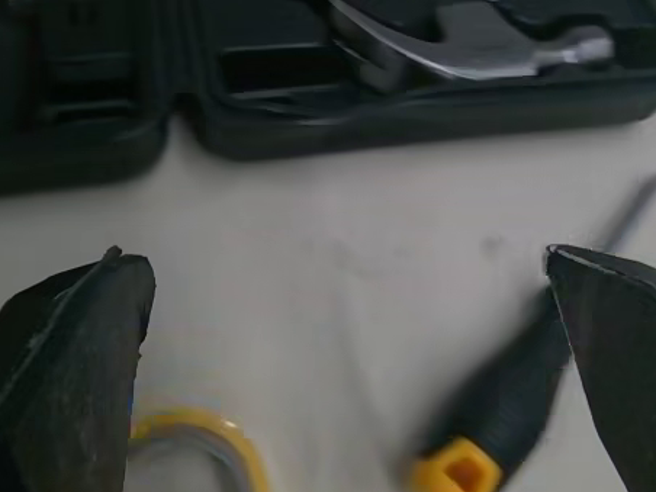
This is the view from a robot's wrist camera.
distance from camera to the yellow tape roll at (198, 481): 15 centimeters
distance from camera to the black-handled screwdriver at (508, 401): 16 centimeters
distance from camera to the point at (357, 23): 20 centimeters
